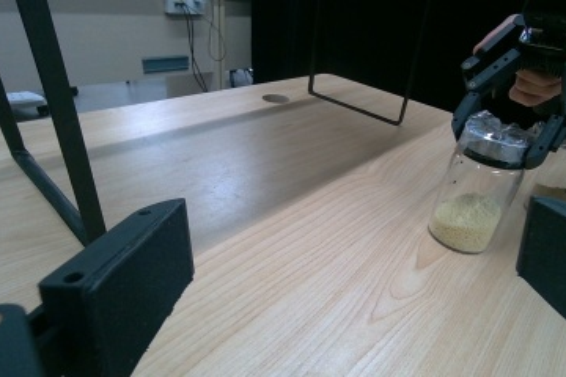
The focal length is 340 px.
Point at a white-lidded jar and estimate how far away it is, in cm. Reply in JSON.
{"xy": [478, 187], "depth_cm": 32.0}
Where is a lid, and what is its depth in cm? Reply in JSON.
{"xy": [494, 143], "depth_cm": 29.7}
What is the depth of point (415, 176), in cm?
50.1
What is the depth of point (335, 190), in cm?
43.9
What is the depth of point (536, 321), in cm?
28.7
